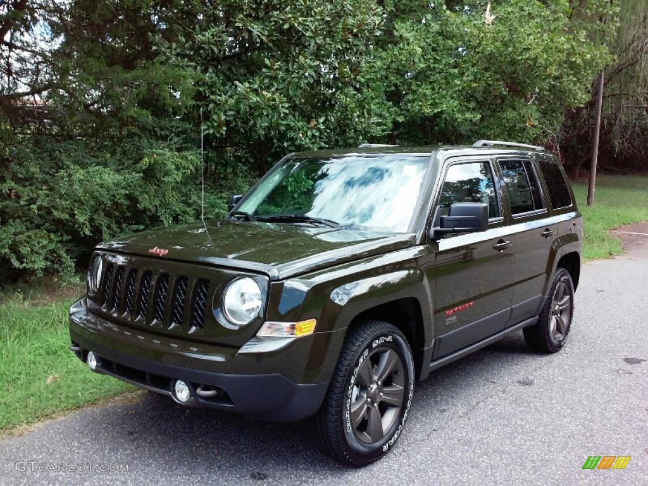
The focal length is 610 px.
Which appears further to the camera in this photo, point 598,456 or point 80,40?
point 80,40

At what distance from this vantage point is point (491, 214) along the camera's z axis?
4.70m

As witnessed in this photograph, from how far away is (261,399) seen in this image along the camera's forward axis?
3.06m

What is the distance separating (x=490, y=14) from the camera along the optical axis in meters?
11.9

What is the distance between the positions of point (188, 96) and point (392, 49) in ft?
18.1

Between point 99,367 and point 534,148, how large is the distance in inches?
169

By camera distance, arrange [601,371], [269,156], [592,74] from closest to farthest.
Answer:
[601,371] < [269,156] < [592,74]

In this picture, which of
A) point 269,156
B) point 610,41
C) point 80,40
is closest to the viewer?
point 80,40

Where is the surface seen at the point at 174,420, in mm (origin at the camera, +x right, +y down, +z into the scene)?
(-1000, 1186, 4062)

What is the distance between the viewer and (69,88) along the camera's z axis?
655cm

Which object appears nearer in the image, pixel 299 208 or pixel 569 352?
pixel 299 208

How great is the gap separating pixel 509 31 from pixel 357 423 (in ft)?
32.3

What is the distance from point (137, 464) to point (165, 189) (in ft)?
15.0

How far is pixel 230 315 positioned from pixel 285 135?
228 inches

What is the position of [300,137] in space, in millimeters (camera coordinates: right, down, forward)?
(-318, -1457, 8359)

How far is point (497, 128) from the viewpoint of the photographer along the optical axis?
12.1 meters

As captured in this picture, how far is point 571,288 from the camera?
6.04m

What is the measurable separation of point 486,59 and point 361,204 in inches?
342

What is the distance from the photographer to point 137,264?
138 inches

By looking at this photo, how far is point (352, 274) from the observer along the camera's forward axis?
338 cm

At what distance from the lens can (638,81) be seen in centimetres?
2208

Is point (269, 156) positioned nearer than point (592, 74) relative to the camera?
Yes

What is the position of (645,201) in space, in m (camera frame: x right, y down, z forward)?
(12.02, -1.55, 22.70)
